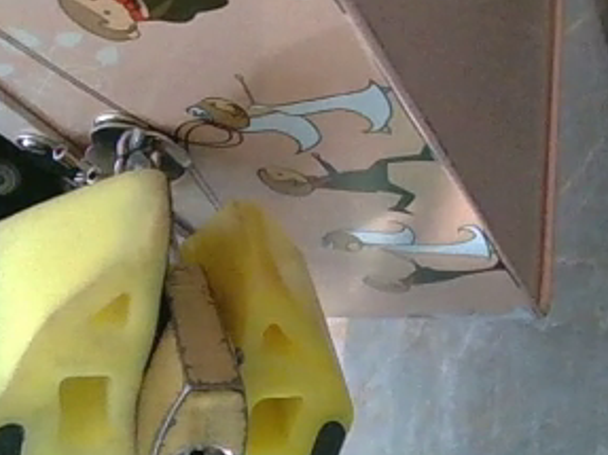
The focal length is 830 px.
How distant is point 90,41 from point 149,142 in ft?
0.092

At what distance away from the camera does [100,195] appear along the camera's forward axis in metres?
0.115

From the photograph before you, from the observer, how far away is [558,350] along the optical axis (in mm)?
272

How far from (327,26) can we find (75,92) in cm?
5.1

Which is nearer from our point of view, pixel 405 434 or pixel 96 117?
pixel 96 117

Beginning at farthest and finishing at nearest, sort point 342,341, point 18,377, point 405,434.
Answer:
point 342,341 → point 405,434 → point 18,377

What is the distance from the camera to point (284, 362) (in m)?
0.118

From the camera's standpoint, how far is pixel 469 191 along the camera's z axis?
15.7cm

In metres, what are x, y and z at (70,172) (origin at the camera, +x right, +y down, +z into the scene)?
(-0.054, -0.013, 0.191)

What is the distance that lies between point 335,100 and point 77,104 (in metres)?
0.048

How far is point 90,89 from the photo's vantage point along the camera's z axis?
14.1 cm

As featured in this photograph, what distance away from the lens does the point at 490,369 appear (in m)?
0.329

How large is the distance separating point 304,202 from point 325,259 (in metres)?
0.031

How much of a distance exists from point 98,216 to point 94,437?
0.100 feet

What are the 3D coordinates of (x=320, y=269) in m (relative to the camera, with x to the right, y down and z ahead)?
(0.004, 0.010, 0.205)

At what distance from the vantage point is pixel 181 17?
11.8 cm

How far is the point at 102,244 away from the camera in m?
0.109

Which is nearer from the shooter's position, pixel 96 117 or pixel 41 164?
pixel 96 117

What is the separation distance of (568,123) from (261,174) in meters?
0.157

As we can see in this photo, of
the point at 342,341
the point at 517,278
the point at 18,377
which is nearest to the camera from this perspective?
the point at 18,377

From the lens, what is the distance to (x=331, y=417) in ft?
0.415

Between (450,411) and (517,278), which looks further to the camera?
(450,411)

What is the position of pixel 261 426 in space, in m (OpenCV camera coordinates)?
(-0.006, 0.030, 0.126)
